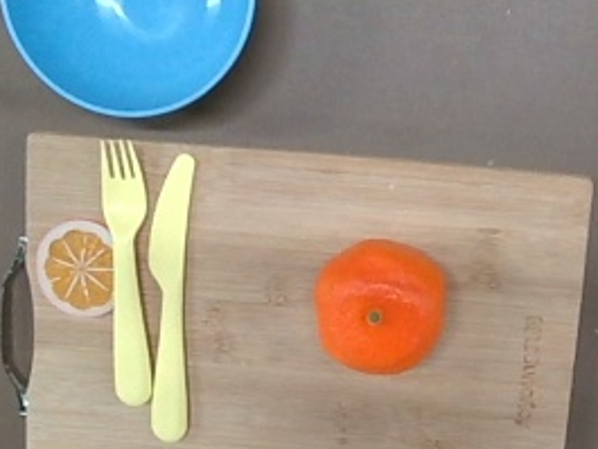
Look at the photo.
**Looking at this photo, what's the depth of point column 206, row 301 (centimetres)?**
52.9

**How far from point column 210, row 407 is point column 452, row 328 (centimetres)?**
15.3

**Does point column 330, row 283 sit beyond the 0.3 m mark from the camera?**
yep

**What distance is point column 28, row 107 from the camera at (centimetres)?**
54.2

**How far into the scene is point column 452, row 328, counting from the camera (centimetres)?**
50.6

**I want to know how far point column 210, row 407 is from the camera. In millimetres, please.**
538

